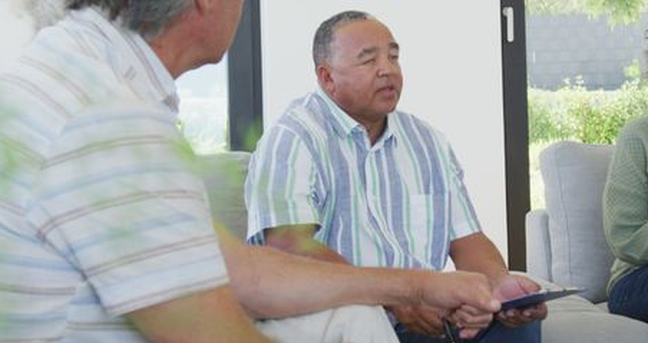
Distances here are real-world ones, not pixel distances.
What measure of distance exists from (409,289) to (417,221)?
2.84 ft

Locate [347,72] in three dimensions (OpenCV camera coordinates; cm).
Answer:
(5, -22, 246)

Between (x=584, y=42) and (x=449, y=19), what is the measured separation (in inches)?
31.9

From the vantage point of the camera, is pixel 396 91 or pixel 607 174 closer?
pixel 396 91

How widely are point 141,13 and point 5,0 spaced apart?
140 millimetres

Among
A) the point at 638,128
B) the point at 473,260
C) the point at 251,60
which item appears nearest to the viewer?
the point at 473,260

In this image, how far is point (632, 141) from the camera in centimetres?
286

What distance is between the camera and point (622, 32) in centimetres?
549

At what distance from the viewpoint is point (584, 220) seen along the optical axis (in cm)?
302

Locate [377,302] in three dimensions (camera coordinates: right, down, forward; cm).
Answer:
(7, 17, 142)

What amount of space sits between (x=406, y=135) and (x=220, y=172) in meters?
2.15

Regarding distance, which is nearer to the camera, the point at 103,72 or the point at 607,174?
the point at 103,72

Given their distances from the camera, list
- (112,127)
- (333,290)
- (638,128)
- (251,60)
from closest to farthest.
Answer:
(112,127) → (333,290) → (638,128) → (251,60)

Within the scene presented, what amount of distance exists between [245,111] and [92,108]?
4.23 m

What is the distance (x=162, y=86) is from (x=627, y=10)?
4.83m

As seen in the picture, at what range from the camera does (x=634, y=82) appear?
18.1 ft

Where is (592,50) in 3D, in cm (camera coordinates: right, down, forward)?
(134, -60, 546)

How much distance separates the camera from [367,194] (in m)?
2.36

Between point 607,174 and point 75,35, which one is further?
point 607,174

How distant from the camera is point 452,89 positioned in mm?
5077

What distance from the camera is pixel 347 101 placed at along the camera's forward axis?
2.44 m

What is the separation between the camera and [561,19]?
17.6 feet

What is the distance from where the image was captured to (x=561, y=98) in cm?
537
